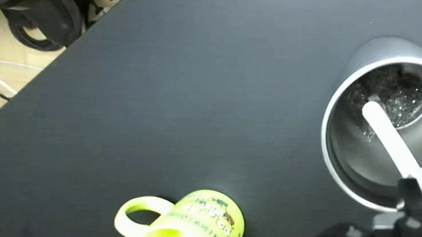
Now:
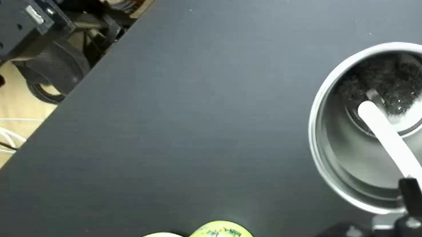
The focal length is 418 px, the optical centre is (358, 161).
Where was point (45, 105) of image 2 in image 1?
[27, 49]
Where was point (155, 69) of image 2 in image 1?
[155, 35]
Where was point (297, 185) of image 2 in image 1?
[286, 162]
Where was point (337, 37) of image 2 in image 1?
[339, 24]
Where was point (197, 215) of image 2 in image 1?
[185, 182]
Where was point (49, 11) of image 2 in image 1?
out of view
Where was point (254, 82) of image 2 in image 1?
[253, 58]
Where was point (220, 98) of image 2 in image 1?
[218, 70]
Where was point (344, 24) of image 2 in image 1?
[347, 12]
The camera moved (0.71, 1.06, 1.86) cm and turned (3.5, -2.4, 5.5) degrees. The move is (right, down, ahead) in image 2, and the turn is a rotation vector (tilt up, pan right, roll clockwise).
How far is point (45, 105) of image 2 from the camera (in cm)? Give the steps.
Same point in image 1: (27, 49)
Lens distortion: small
Without the rotation = (27, 49) rotated by (-3.5, 2.4, -5.5) degrees = (51, 109)
Parallax in x = 51 − 45 = 6 px, too small to triangulate
Depth by eye ≈ 125.3 cm
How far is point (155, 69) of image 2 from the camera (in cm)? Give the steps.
Same point in image 1: (155, 35)
Lens distortion: small
Without the rotation = (155, 35) rotated by (-3.5, 2.4, -5.5) degrees = (170, 83)
Parallax in x = 170 − 155 = 15 px
Pixels from centre = 170 − 358 = -188 px
Depth = (focal length × move right − pixels from centre × move ahead) / parallax = (418 × 0.71 − (-188) × 1.86) / 15 = (296.78 − (-349.68)) / 15 = 646.46 / 15 = 43.1 cm
